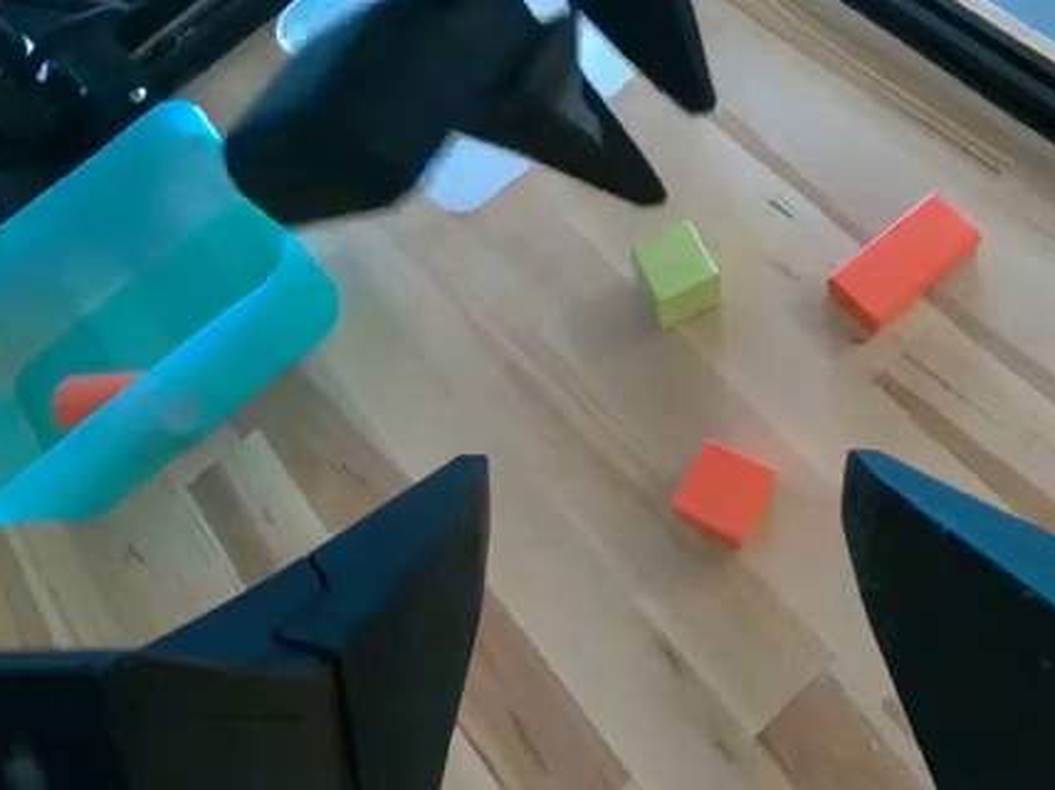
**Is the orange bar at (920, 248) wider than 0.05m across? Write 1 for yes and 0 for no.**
0

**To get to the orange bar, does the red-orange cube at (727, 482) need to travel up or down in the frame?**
Up.

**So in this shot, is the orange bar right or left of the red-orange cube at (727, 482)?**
Right.

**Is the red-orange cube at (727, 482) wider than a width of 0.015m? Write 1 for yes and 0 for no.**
1

